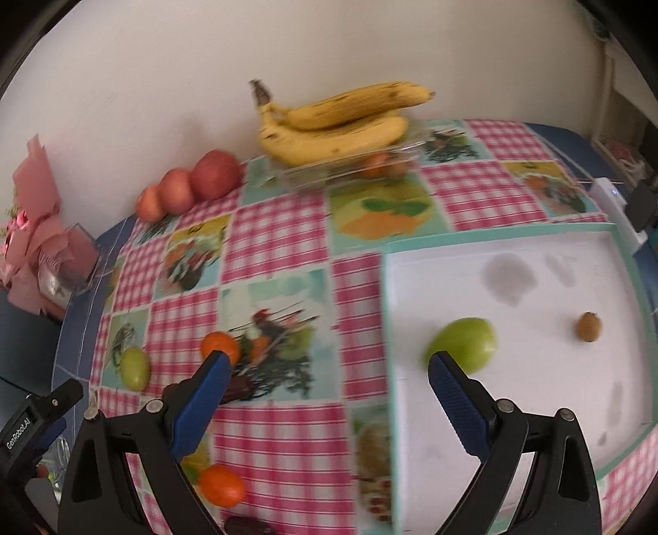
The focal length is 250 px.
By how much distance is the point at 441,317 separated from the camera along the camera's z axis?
0.591 ft

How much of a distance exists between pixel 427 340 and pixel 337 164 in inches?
7.21

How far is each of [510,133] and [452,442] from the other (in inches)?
17.03

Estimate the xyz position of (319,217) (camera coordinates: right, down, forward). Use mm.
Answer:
(-9, -70, 264)

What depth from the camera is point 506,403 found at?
0.063 meters

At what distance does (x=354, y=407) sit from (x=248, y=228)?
22.6 cm

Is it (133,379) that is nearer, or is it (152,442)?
(152,442)

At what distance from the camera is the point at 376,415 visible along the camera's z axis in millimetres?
163

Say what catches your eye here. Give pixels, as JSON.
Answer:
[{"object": "white tray", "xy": [536, 408]}, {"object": "small brown fruit", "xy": [589, 326]}]

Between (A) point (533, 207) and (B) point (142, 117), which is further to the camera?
(B) point (142, 117)

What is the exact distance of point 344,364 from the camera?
18.9 cm

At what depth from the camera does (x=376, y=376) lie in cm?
17.8

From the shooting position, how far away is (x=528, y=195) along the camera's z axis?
207 mm

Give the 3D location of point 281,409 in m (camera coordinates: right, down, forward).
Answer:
(-0.037, 0.101, 0.182)

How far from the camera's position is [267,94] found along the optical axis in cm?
22.8

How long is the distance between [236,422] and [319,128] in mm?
314

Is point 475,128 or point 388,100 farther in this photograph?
point 475,128

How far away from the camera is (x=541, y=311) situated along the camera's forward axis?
0.507ft
